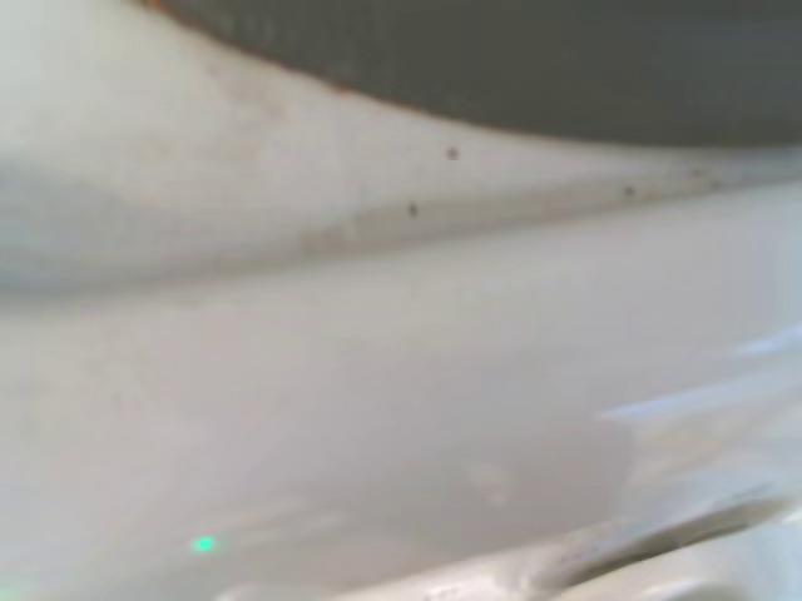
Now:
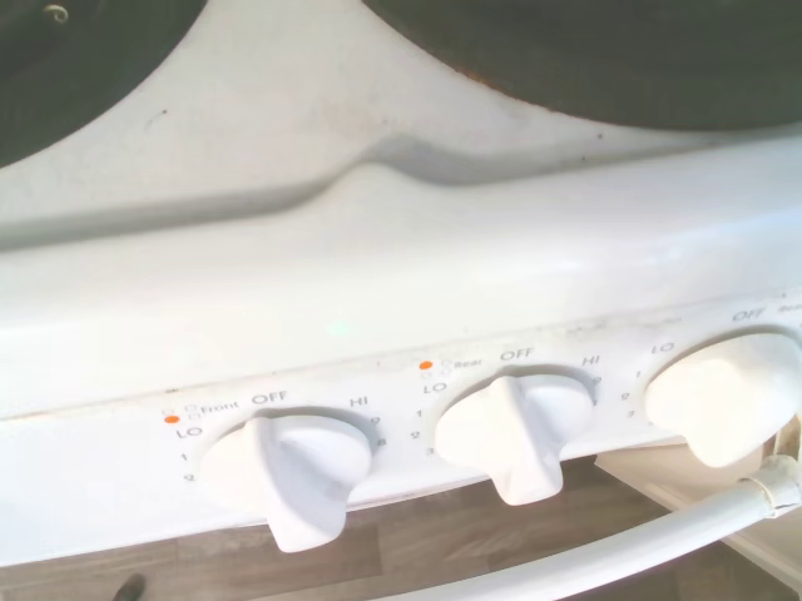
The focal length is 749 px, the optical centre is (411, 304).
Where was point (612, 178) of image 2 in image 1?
[475, 276]
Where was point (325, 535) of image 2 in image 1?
out of view
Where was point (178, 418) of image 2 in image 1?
out of view
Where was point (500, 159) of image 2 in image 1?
[205, 210]
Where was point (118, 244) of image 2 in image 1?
out of view
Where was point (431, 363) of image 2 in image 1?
out of view
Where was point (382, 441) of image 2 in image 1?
out of view
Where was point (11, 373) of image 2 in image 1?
out of view
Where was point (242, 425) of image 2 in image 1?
out of view
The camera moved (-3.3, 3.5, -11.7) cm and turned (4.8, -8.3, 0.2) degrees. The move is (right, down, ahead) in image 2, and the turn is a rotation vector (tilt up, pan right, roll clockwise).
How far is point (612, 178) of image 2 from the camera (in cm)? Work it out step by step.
In image 1: (475, 276)
Lens distortion: small
Corrected for the turn = (475, 276) rotated by (-4.8, 8.3, -0.2) degrees = (587, 339)
Shift in y = 339 - 178 = 161 px
Pixels from centre = 339 - 304 = 35 px
Depth = (focal length × move down - pixels from centre × move ahead) / shift = (749 × 3.5 - 35 × (-11.7)) / 161 = (2621.5 - (-409.5)) / 161 = 3031 / 161 = 18.8 cm
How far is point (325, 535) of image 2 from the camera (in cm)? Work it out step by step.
In image 1: out of view, so can't triangulate
Depth by eye ≈ 21.8 cm
